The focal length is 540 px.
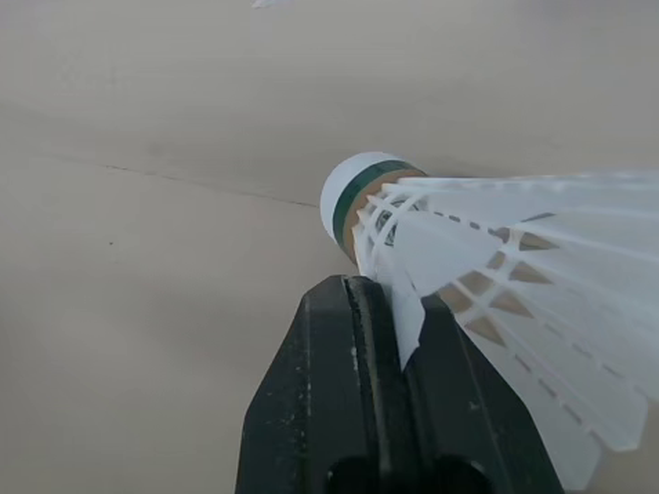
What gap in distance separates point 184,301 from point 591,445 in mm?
95

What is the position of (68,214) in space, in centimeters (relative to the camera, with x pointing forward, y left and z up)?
(17.6, 8.6, 1.1)

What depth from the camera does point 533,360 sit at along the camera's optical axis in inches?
4.03

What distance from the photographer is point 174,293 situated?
0.462 ft

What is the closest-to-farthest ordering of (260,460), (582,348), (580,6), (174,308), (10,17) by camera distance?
(260,460) → (582,348) → (174,308) → (580,6) → (10,17)

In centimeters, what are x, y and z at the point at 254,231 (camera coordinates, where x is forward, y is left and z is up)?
(14.7, 2.0, 0.4)

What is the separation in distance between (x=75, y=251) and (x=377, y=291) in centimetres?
11.6

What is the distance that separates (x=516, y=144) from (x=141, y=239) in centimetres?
10.8

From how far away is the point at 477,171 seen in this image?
0.455ft

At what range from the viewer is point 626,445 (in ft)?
0.286

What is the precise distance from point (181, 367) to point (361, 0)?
0.162 metres

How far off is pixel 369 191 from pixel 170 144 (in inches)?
3.81

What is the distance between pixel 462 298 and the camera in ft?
0.371

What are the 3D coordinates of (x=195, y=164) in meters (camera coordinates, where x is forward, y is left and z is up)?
(0.174, 0.043, 0.027)

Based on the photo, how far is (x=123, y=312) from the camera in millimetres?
141

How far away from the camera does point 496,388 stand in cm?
6.5

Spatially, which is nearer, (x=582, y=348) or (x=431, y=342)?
(x=431, y=342)

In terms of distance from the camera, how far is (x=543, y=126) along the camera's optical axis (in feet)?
0.471

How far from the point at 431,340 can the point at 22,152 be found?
0.199 m

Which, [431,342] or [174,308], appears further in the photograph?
[174,308]

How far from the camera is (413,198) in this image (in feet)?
0.366

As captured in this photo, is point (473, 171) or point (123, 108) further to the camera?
point (123, 108)

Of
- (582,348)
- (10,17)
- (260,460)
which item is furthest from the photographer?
(10,17)
